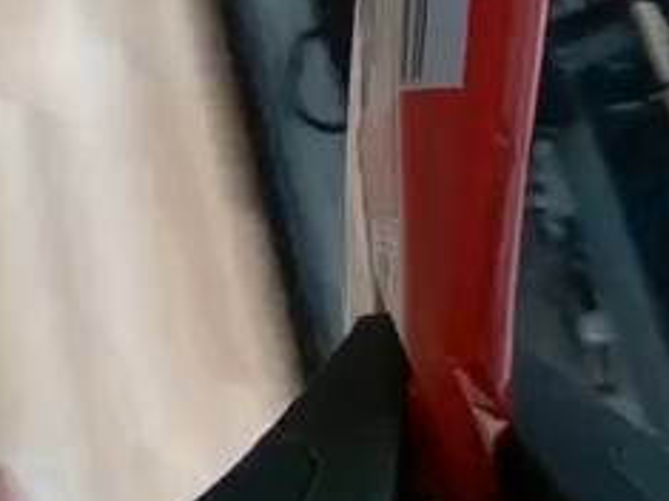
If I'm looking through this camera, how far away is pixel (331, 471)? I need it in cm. 6.9 cm
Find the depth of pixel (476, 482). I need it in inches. 3.2 in
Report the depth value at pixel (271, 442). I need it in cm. 7.4 cm
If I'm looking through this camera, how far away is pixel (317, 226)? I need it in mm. 443 mm
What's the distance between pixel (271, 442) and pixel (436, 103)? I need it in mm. 33 mm
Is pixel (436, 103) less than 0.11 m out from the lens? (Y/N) Y
